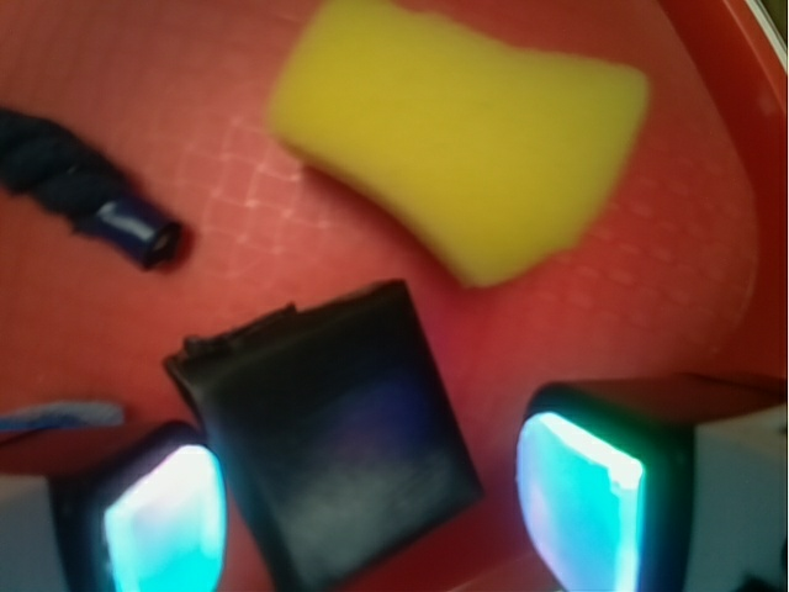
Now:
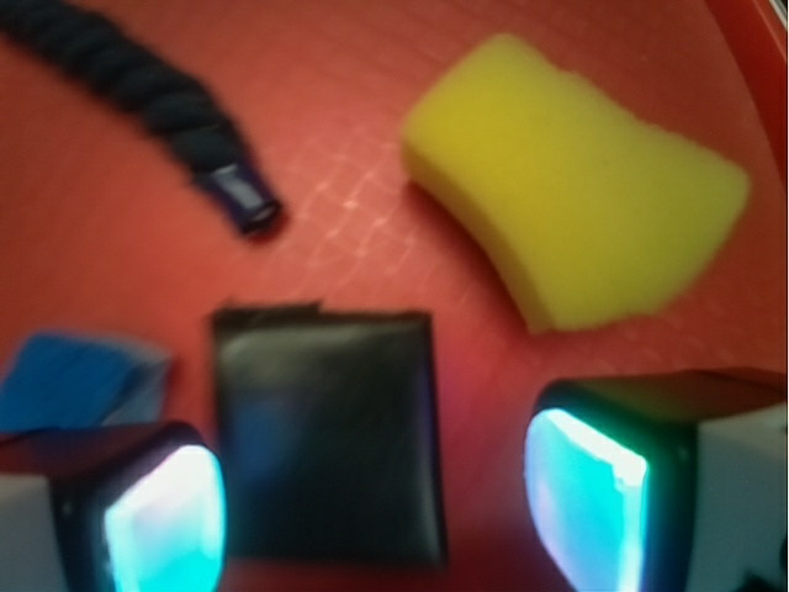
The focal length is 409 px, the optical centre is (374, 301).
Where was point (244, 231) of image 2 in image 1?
[149, 264]
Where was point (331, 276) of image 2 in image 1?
[253, 284]
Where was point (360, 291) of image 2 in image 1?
[288, 290]
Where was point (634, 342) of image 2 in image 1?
[568, 264]
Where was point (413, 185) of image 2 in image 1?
[308, 168]
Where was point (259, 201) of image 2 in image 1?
[153, 230]
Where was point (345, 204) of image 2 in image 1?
[246, 204]
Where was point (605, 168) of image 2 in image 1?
[490, 111]
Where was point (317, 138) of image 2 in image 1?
[195, 142]
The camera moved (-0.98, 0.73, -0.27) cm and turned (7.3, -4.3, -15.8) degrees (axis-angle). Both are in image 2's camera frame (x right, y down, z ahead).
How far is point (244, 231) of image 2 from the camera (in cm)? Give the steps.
Match in image 1: (149, 264)
Lens distortion: small
Without the rotation = (149, 264) rotated by (-7.3, 4.3, 15.8) degrees = (200, 263)
Disparity in x = 200 - 244 = -44 px
Pixels from centre = 200 - 374 = -174 px
Depth = (focal length * move right - pixels from centre * move ahead) / disparity = (409 * (-0.98) - (-174) * (-0.27)) / (-44) = (-400.82 - 46.98) / (-44) = -447.8 / (-44) = 10.2 cm
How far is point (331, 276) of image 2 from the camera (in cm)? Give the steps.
Match in image 1: (253, 284)
Lens distortion: small
Without the rotation = (253, 284) rotated by (-7.3, 4.3, 15.8) degrees = (287, 308)
Disparity in x = 287 - 331 = -44 px
Pixels from centre = 287 - 374 = -87 px
Depth = (focal length * move right - pixels from centre * move ahead) / disparity = (409 * (-0.98) - (-87) * (-0.27)) / (-44) = (-400.82 - 23.49) / (-44) = -424.31 / (-44) = 9.6 cm
